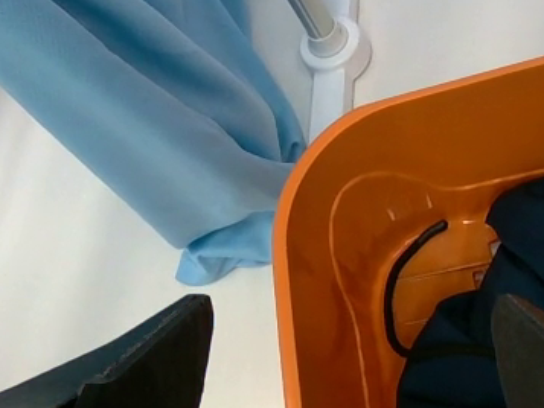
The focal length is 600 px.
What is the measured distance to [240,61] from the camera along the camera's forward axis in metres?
0.50

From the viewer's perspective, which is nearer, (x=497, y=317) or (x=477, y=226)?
(x=497, y=317)

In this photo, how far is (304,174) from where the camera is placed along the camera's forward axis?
0.31 metres

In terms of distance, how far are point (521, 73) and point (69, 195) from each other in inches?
17.51

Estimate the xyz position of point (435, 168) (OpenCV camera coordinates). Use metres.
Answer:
(0.100, -0.022, 0.358)

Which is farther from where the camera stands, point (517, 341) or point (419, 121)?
point (419, 121)

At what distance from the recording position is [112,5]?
297 mm

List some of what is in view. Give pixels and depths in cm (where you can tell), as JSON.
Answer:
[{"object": "table", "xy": [31, 210], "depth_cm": 60.6}, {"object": "orange bin", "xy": [320, 317], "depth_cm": 31.3}, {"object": "black cord", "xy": [390, 297]}]

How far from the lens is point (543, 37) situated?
0.47 metres

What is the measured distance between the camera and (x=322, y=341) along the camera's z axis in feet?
1.01

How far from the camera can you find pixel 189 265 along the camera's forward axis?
1.648 ft

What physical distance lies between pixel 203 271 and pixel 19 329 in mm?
190

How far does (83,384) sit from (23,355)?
49.9 centimetres

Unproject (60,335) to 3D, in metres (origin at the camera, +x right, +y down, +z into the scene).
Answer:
(-0.180, 0.114, 0.537)

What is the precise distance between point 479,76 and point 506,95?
0.070 ft

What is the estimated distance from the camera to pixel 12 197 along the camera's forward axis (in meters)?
0.62

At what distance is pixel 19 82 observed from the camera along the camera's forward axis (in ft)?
0.92

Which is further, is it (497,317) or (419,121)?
(419,121)
